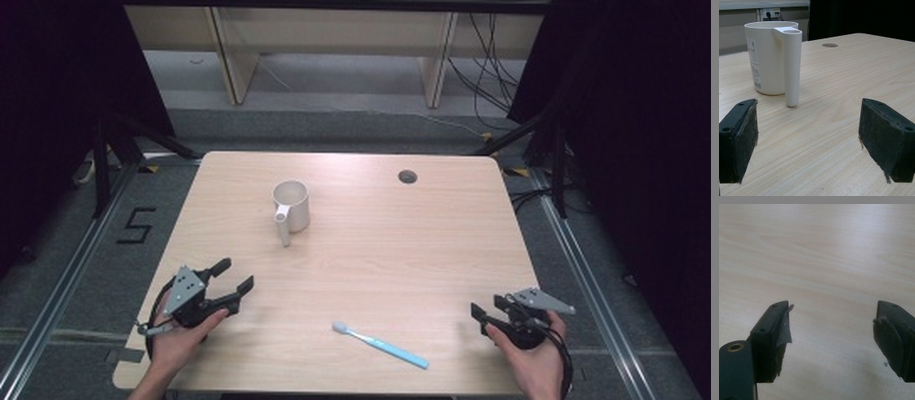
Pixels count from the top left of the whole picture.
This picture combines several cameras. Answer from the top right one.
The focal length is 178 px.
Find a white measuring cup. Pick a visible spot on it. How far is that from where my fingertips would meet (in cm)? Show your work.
Where the fingertips would meet: pixel (810, 109), depth ≈ 11.4 cm
White measuring cup: pixel (771, 57), depth ≈ 23.3 cm
Ahead = object depth - fingertip depth = 23.3 - 11.4 = 11.9 cm
Right of the fingertips ≈ -4.0 cm
Down from the fingertips ≈ -6.1 cm
Straight-line distance = √(ahead² + right² + down²) = √(11.9² + (-4.0)² + (-6.1)²) = 14.0 cm
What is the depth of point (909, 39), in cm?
108.6
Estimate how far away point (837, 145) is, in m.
0.179
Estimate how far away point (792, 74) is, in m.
0.212
